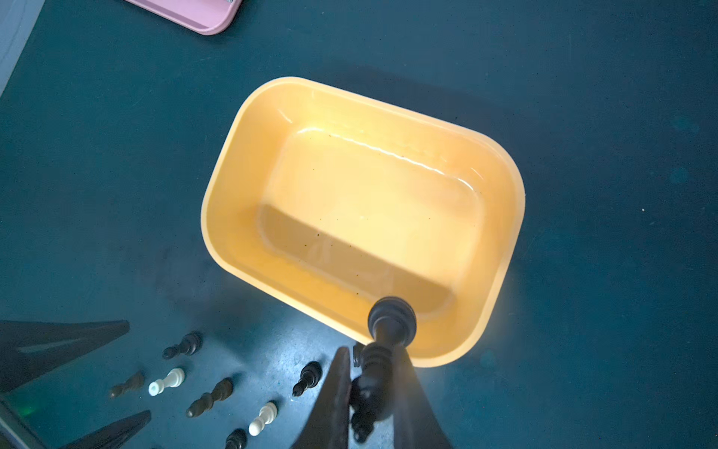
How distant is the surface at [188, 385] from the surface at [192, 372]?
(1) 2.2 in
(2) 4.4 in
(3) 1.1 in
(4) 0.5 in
(4) 0.5 in
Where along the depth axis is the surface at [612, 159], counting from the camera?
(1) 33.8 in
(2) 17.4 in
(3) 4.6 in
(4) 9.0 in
(4) 9.0 in
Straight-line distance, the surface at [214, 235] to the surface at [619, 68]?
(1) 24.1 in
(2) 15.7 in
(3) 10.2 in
(2) 15.7 in
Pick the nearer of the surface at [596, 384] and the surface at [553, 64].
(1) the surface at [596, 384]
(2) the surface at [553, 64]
(1) the surface at [596, 384]
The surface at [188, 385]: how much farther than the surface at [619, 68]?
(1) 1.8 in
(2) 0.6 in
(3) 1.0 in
(1) 1.8 in
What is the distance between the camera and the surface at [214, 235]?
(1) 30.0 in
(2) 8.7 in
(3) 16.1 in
(2) 8.7 in
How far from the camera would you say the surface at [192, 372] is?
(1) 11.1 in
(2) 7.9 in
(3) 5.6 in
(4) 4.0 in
(1) 11.1 in
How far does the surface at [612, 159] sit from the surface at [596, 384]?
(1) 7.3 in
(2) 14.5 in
(1) 7.3 in
